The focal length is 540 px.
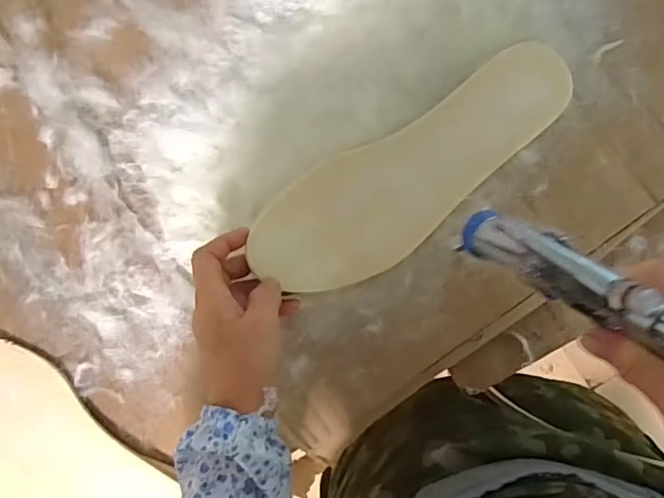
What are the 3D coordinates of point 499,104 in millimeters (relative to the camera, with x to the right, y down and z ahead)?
(122, -105, 385)

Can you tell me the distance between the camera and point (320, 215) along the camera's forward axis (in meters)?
0.40

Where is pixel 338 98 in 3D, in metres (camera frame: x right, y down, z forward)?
(0.005, -0.118, 0.423)

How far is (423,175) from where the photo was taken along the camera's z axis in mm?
402

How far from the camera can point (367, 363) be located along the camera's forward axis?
421 millimetres

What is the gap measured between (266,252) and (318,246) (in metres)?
0.04

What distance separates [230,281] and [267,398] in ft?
0.34

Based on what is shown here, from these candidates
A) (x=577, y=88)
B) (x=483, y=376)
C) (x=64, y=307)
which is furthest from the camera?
(x=64, y=307)

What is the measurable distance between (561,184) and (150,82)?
0.33 metres

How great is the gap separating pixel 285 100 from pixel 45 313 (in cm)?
29.6

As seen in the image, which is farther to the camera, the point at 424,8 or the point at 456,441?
the point at 456,441

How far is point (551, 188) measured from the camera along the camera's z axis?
1.310 feet

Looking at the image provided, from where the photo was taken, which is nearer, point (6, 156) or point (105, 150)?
point (105, 150)

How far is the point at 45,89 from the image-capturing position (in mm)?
433

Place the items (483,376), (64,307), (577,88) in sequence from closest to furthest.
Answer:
(577,88) < (483,376) < (64,307)

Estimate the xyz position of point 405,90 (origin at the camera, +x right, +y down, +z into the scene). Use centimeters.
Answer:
(5.7, -12.2, 41.1)

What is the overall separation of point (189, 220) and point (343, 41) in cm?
18.9

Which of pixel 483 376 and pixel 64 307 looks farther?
pixel 64 307

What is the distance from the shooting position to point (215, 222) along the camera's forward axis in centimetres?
44.1

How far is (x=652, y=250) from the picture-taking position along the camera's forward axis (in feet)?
1.36

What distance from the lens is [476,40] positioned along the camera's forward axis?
1.319ft

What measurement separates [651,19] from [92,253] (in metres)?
0.49

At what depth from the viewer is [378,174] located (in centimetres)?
40.2
